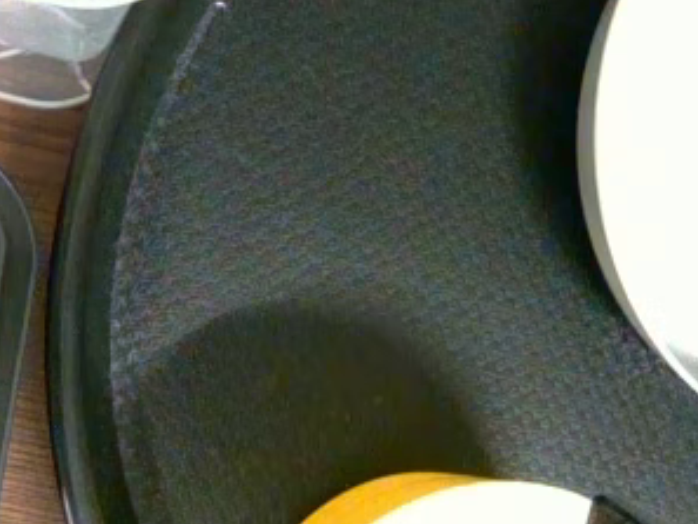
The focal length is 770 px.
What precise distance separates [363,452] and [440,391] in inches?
1.15

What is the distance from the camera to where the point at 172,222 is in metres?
0.201

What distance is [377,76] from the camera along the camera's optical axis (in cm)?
22.0

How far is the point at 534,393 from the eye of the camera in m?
0.241

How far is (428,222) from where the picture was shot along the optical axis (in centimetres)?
22.7

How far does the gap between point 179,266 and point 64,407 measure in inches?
1.88

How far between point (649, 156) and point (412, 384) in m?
0.100

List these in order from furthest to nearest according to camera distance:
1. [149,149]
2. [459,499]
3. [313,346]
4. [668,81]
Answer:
1. [668,81]
2. [313,346]
3. [149,149]
4. [459,499]

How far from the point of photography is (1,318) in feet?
0.606

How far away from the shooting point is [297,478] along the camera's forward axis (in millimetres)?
216

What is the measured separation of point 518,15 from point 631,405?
12.4 cm

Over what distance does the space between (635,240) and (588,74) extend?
0.053 metres

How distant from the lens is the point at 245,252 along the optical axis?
20.8 cm

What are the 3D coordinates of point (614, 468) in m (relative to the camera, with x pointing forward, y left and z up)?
(0.252, -0.081, -0.064)

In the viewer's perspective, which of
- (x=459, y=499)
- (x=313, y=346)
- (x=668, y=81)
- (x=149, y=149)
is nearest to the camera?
(x=459, y=499)

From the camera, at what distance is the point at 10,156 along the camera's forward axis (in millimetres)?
185

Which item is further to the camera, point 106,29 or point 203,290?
point 203,290

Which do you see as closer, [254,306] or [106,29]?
[106,29]

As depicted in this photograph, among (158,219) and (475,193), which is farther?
(475,193)

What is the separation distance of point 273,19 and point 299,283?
0.072 m

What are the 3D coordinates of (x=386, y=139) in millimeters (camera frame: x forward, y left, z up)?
(222, -10, 35)

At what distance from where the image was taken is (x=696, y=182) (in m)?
0.254

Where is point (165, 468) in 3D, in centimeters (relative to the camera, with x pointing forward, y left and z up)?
(20.3, 5.0, -5.7)
